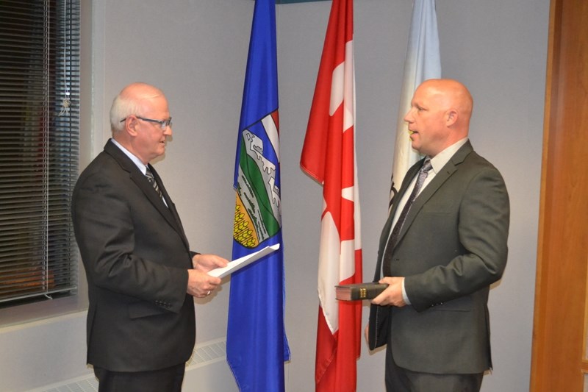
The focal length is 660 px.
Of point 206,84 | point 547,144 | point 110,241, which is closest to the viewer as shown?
point 110,241

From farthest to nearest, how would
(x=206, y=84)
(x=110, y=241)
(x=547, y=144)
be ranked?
1. (x=206, y=84)
2. (x=547, y=144)
3. (x=110, y=241)

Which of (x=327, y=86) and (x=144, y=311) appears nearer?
(x=144, y=311)

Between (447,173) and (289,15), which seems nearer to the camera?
(447,173)

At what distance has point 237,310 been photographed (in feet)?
11.7

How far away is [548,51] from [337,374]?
1.92m

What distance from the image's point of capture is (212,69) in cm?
381

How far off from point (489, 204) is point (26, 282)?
82.9 inches

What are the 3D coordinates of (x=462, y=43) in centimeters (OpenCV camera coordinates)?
(90, -81, 354)

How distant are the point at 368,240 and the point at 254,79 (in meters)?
1.18

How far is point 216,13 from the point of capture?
3.80 meters

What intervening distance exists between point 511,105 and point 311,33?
133 cm

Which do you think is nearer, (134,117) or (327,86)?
(134,117)

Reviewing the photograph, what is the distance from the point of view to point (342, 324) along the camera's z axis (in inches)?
134

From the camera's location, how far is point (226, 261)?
2576 millimetres

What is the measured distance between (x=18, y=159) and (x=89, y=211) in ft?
3.19

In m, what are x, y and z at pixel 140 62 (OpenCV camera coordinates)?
(-0.78, -0.68, 3.40)

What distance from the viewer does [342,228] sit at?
11.2 ft

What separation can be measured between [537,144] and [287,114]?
1545mm

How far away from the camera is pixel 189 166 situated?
3.71 meters

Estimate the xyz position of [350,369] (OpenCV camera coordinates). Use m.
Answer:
(0.29, 0.90, 3.45)

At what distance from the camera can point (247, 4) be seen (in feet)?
13.1

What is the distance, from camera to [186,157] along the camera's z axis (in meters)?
3.69
